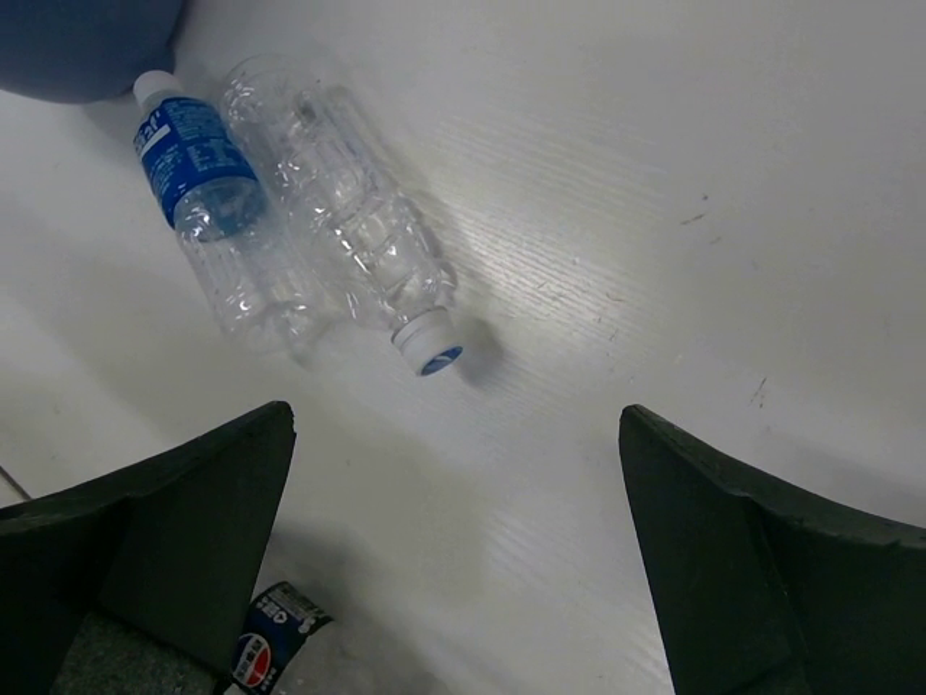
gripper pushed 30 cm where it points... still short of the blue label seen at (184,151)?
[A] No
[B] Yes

[A] No

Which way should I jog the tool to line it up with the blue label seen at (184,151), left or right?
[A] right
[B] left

[B] left

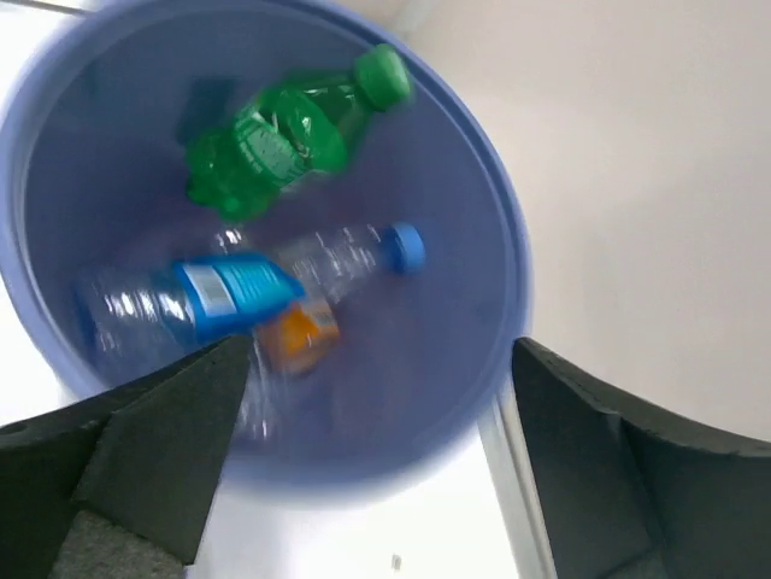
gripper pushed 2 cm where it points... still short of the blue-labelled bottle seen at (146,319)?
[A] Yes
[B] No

[A] Yes

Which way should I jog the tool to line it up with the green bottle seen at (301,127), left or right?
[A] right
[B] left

[B] left

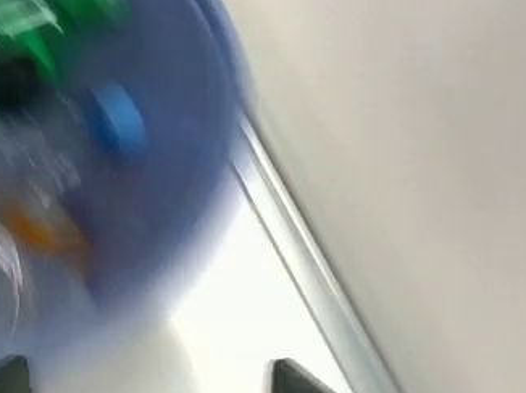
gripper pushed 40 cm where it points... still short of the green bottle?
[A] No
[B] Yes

[A] No

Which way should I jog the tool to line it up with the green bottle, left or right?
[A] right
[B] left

[B] left

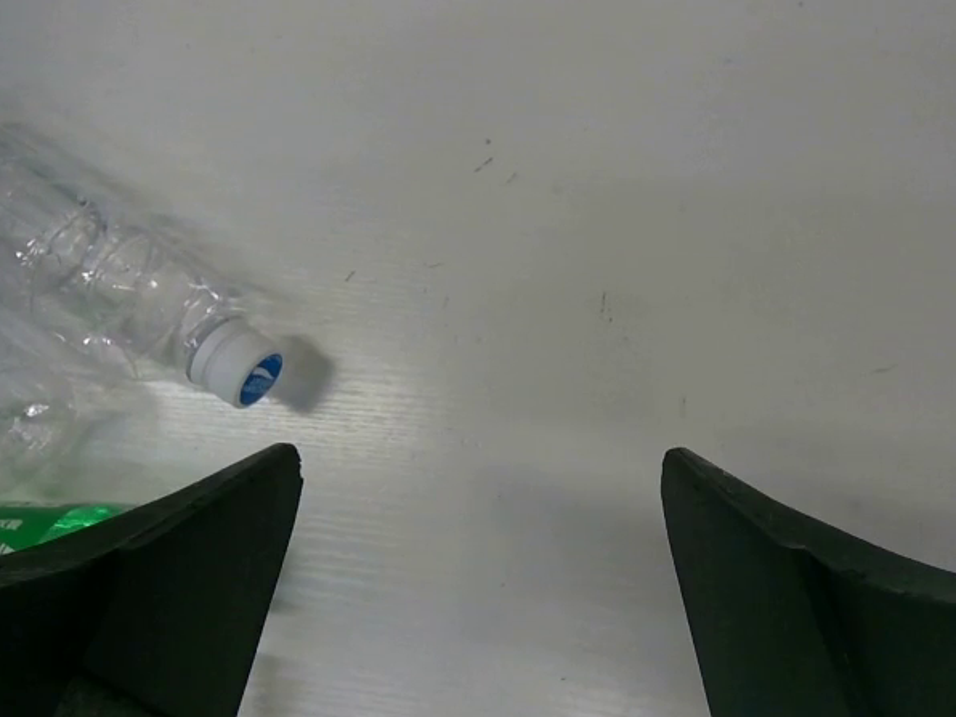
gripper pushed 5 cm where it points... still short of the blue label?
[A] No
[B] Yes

[B] Yes

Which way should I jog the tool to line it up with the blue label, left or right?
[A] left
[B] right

[A] left

